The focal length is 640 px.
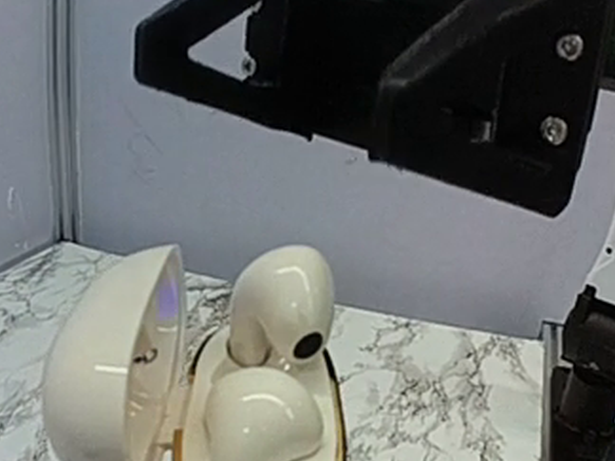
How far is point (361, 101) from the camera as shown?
198 mm

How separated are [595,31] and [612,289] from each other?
0.43 m

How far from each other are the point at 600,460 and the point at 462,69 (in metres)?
0.53

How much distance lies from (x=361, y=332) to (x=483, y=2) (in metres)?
0.64

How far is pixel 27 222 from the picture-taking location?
90.6 centimetres

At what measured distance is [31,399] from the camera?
57.0 centimetres

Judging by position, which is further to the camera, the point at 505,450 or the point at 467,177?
the point at 505,450

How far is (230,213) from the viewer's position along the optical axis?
89.1 centimetres

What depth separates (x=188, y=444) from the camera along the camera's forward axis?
0.08m

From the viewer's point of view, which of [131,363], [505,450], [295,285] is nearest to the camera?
[131,363]

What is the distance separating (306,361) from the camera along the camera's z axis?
0.309 ft

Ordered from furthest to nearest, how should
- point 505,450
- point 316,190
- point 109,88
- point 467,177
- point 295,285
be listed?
point 109,88, point 316,190, point 505,450, point 467,177, point 295,285

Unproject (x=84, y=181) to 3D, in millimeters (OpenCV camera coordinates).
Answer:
(-351, -75, 965)

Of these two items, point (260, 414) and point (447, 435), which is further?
point (447, 435)

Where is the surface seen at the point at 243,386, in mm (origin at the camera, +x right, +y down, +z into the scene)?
(-8, 20, 80)

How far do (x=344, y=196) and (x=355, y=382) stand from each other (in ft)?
0.88

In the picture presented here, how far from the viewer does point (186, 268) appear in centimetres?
94.8

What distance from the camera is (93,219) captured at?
0.98 meters

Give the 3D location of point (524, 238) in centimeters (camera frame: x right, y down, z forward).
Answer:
(26.9, 1.2, 76.5)

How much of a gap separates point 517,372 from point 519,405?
6.1cm

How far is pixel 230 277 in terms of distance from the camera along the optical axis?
925 millimetres

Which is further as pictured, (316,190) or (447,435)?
(316,190)

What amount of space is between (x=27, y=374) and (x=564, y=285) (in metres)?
0.63
